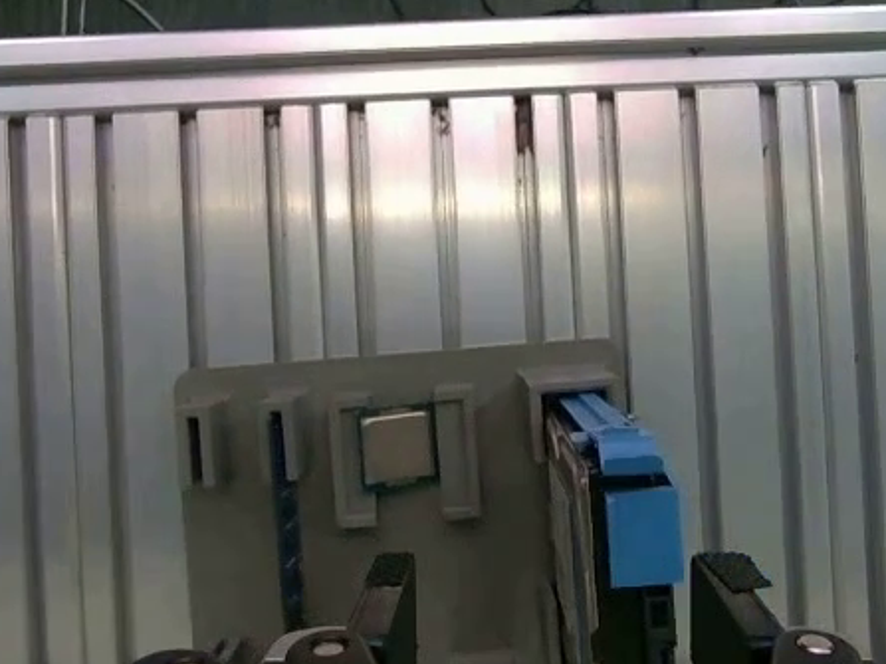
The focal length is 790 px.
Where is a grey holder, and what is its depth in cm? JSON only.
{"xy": [242, 569], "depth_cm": 35.8}
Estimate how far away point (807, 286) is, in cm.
38.2
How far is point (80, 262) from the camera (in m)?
0.369
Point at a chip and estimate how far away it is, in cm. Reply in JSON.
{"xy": [401, 444], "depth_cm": 35.5}
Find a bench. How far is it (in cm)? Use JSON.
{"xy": [867, 391], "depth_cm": 38.5}
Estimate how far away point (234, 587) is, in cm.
35.8
